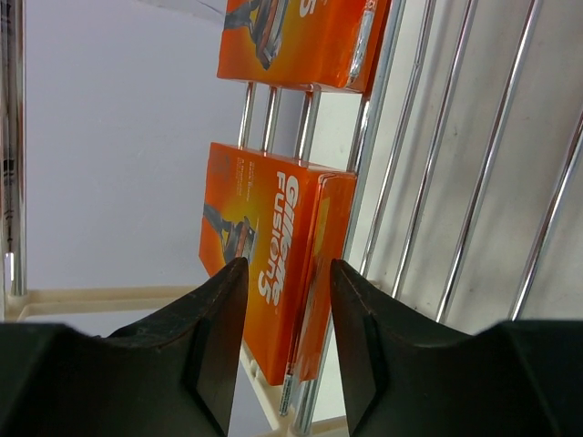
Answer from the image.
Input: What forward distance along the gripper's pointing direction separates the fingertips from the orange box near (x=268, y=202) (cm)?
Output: 3.7
